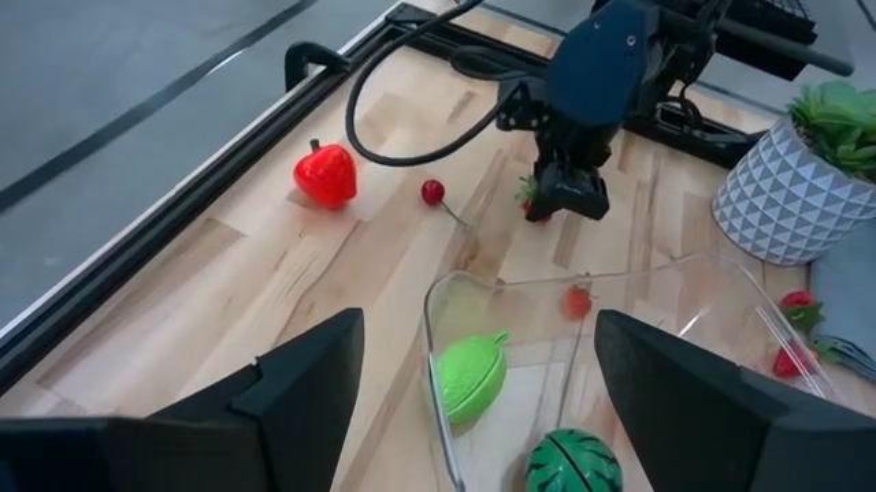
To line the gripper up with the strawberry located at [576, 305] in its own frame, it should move 11.2 cm to the right and 13.0 cm down.
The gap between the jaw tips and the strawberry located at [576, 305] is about 31.8 cm.
